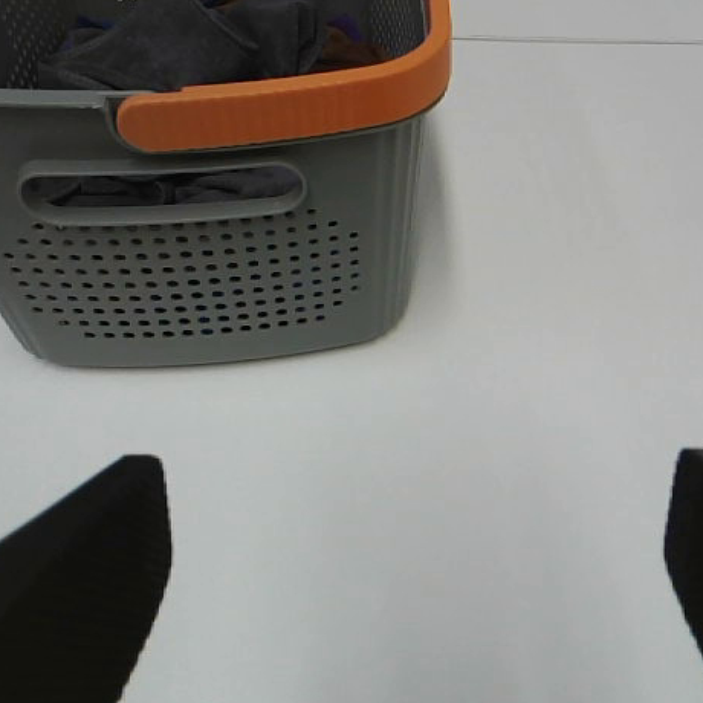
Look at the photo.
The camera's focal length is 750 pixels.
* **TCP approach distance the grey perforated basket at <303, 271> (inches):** 10.6
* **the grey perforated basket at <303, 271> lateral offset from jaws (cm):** 5.5 left
